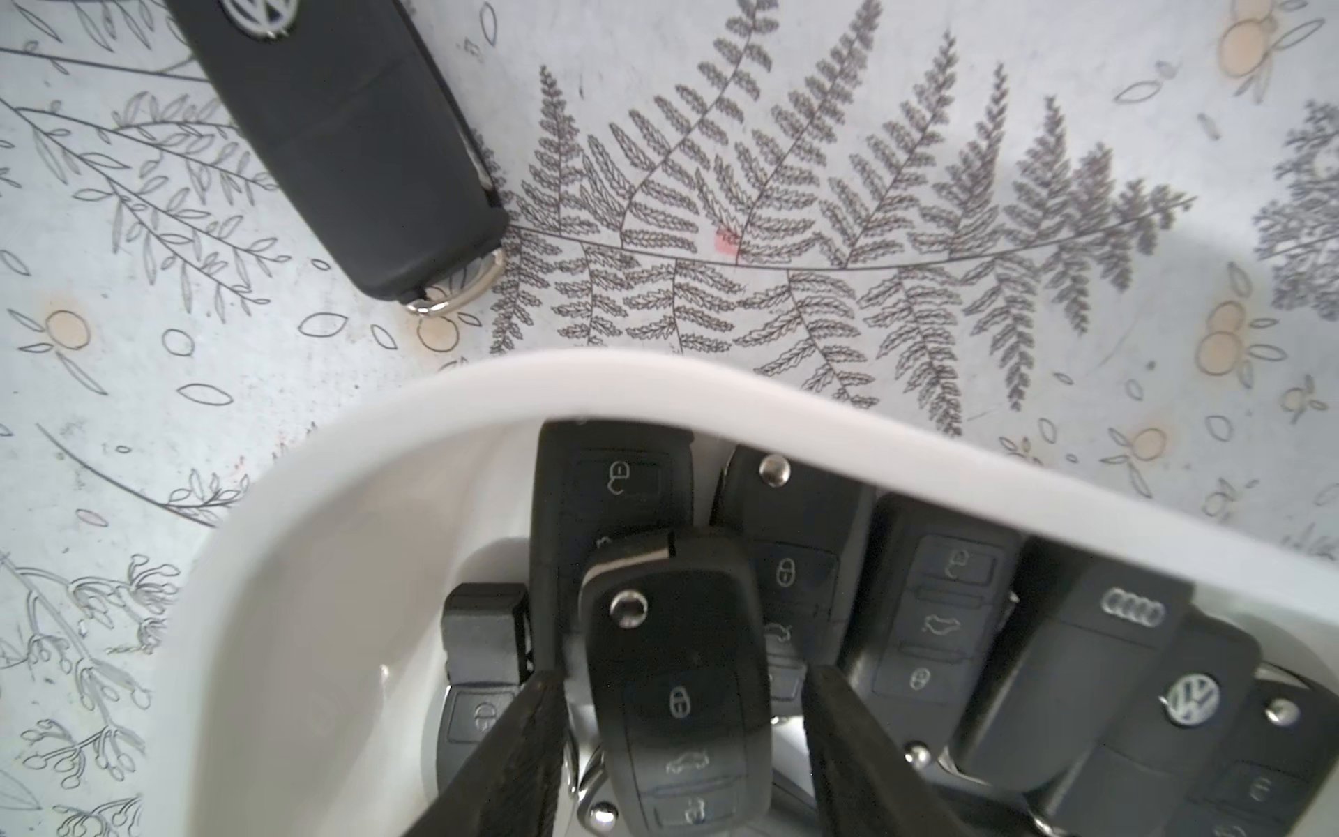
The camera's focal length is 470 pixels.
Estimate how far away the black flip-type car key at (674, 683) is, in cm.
8.9
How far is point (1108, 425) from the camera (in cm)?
11.6
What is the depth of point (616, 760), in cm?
9.2
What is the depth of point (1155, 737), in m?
0.11
